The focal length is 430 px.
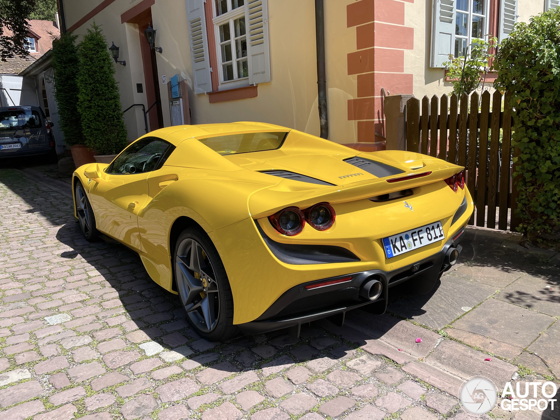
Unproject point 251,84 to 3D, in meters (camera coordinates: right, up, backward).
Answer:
(-0.49, 2.18, -7.47)

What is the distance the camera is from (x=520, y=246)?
4102mm

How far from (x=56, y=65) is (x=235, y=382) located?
1069 centimetres

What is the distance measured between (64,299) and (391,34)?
4904 millimetres

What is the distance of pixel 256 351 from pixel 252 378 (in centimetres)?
28

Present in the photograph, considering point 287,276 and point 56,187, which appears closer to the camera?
point 287,276

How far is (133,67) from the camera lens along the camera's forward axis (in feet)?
36.8

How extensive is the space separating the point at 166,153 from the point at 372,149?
128 inches

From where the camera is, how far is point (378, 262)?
2.35 metres

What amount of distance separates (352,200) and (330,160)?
74 centimetres

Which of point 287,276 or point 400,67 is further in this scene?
point 400,67

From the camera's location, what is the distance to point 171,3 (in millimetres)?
9172

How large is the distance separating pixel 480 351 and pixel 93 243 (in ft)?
13.8

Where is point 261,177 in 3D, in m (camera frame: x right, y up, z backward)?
(-0.11, 0.19, -2.54)

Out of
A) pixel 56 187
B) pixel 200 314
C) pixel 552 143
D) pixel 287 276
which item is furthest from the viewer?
pixel 56 187

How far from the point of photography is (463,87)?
20.1 ft

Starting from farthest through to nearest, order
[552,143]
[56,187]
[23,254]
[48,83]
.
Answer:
[48,83]
[56,187]
[23,254]
[552,143]

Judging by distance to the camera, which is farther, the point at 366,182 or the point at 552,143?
the point at 552,143

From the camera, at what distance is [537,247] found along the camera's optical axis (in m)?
4.01

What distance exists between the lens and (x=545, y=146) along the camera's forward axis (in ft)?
12.4

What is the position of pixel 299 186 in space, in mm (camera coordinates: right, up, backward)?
(104, 128, -2359)

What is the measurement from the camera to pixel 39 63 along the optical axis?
1856 cm

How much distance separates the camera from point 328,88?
619 centimetres
